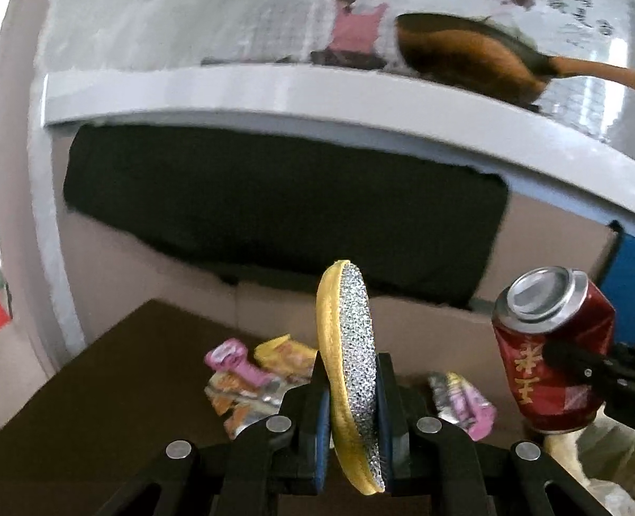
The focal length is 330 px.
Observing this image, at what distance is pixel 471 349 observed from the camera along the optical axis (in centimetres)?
35.9

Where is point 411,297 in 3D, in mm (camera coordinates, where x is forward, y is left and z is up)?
(364, -109, -46)

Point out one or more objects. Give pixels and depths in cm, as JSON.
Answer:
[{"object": "dark desk", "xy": [86, 405], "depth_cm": 27.0}]

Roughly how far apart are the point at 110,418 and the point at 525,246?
486 mm

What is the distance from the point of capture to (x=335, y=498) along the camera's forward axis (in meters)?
0.236

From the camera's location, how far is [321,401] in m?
0.082

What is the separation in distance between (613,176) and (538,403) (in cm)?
23.5

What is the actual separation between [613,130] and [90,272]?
1353 millimetres

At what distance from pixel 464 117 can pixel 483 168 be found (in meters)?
0.073

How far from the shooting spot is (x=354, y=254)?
33.9cm

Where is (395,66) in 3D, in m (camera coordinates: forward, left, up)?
(0.745, -0.194, 0.515)

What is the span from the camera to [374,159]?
313 millimetres

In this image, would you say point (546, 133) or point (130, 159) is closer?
point (546, 133)

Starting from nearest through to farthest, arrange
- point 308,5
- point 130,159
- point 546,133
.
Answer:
point 546,133 → point 130,159 → point 308,5

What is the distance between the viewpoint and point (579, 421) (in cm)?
14.8

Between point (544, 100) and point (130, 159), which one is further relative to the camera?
point (544, 100)

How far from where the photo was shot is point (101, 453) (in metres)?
0.225

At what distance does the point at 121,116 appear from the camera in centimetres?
39.1
